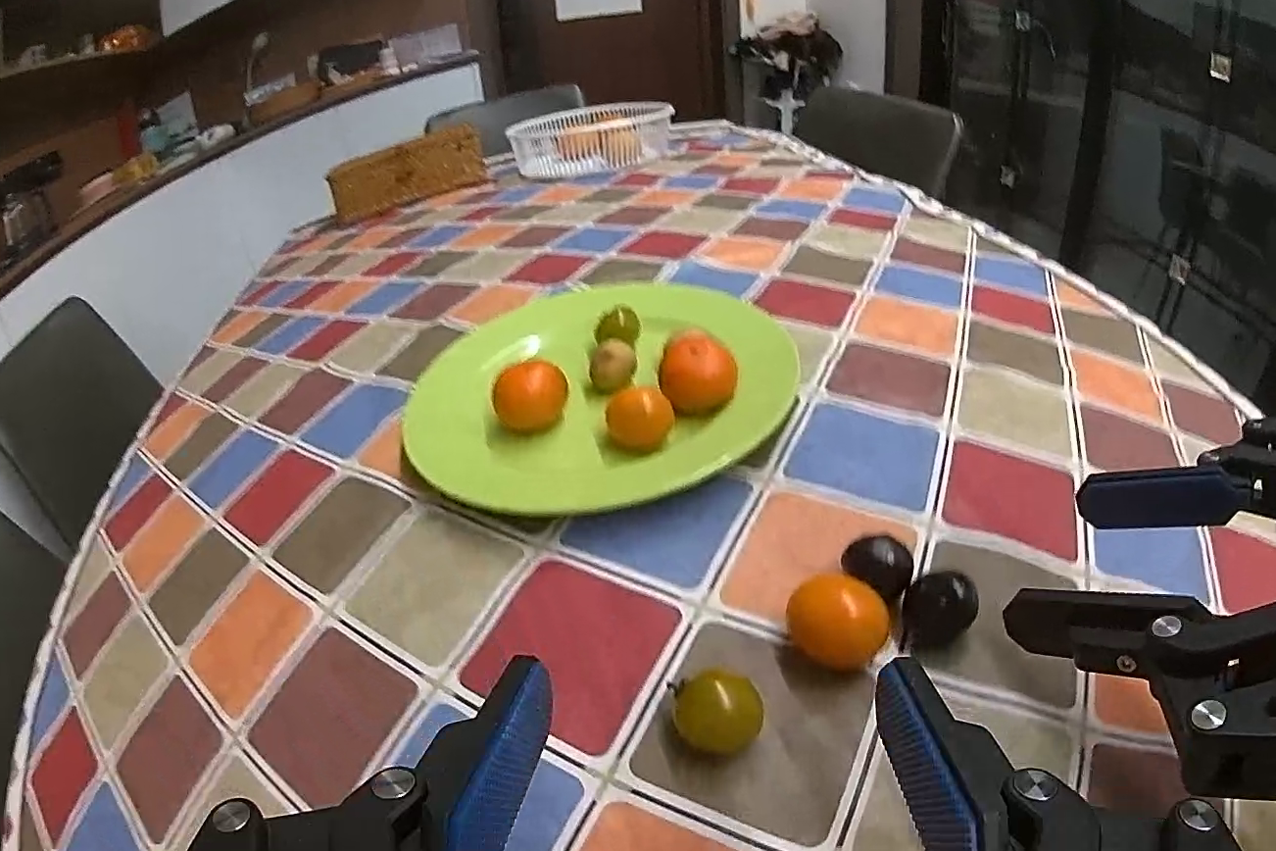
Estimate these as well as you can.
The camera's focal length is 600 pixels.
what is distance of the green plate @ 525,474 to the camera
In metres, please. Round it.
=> 0.27 m from the camera.
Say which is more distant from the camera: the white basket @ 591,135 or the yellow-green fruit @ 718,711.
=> The more distant is the white basket.
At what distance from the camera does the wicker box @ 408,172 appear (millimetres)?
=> It's roughly 735 mm from the lens.
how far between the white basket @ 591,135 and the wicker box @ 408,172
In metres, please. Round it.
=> roughly 0.31 m
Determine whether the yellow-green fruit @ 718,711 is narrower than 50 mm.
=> Yes.
